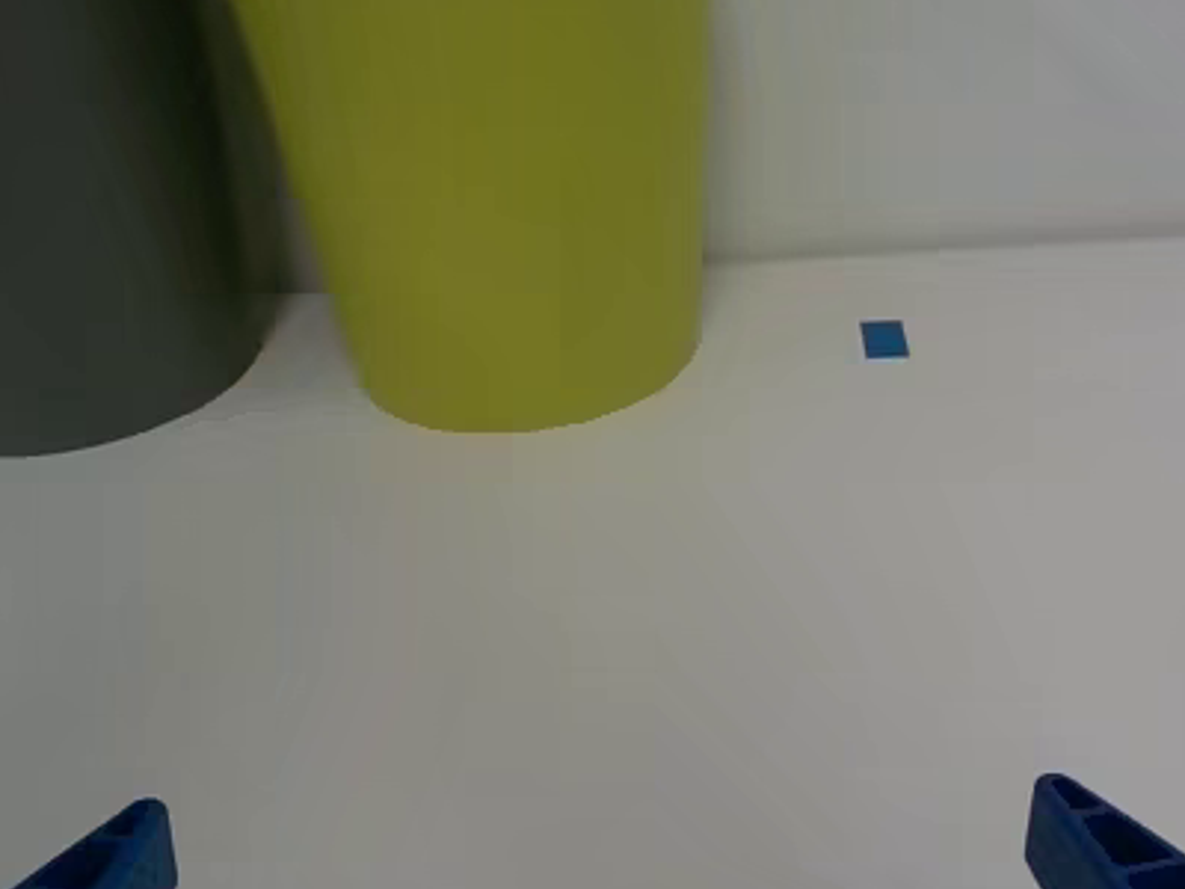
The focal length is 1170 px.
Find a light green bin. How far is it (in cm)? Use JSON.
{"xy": [475, 99], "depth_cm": 40.8}
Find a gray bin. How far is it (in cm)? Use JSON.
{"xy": [42, 131], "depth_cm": 45.6}
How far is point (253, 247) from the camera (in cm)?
64.7
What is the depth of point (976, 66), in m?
0.546
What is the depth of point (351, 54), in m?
0.409
